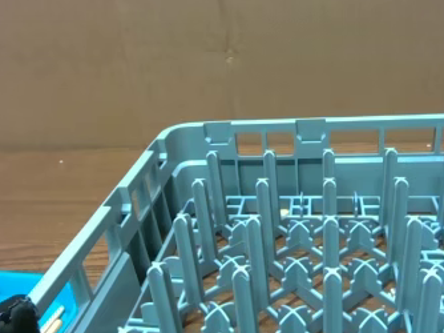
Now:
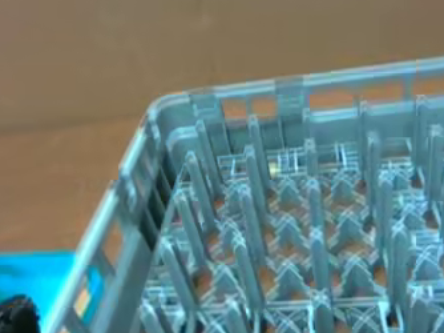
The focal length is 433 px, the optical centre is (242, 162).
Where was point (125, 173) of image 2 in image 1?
[122, 185]
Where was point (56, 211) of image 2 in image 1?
[44, 231]
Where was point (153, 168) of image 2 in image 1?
[154, 191]
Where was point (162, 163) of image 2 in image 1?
[165, 189]
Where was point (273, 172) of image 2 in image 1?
[284, 214]
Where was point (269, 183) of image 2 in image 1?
[279, 223]
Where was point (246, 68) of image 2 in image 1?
[265, 110]
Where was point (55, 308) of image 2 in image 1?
hidden
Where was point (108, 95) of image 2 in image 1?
[120, 122]
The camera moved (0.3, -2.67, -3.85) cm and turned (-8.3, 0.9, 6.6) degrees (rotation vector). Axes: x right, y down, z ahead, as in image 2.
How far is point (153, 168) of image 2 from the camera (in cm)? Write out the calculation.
In image 1: (154, 191)
Lens distortion: small
Corrected for the turn = (154, 191) rotated by (8.3, -0.9, -6.6) degrees = (147, 139)
Disparity in y = 139 - 168 = -29 px
Pixels from centre = 139 - 162 = -23 px
Depth = (focal length * move down - pixels from centre * move ahead) / disparity = (433 * (-2.67) - (-23) * (-3.85)) / (-29) = (-1156.11 - 88.55) / (-29) = -1244.66 / (-29) = 42.9 cm
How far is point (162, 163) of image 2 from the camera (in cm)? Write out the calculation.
In image 1: (165, 189)
Lens distortion: small
Corrected for the turn = (165, 189) rotated by (8.3, -0.9, -6.6) degrees = (158, 135)
Disparity in y = 135 - 163 = -28 px
Pixels from centre = 135 - 162 = -27 px
Depth = (focal length * move down - pixels from centre * move ahead) / disparity = (433 * (-2.67) - (-27) * (-3.85)) / (-28) = (-1156.11 - 103.95) / (-28) = -1260.06 / (-28) = 45.0 cm
